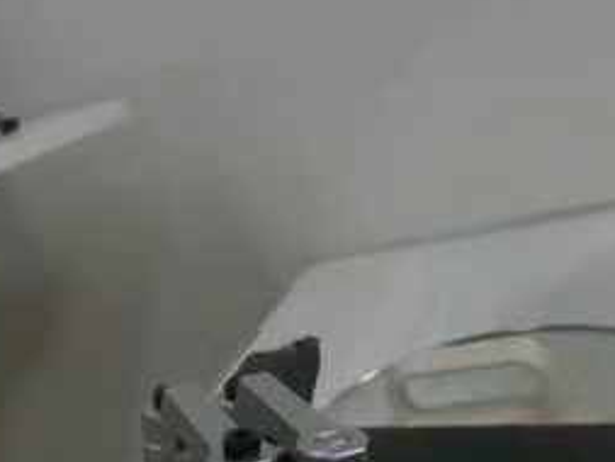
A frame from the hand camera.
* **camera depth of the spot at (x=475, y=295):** 0.62 meters
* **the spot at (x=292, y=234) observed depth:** 0.82 meters
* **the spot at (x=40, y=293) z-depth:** 0.95 meters
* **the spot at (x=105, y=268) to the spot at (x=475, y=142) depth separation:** 0.18 meters
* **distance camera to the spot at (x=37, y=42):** 0.84 meters
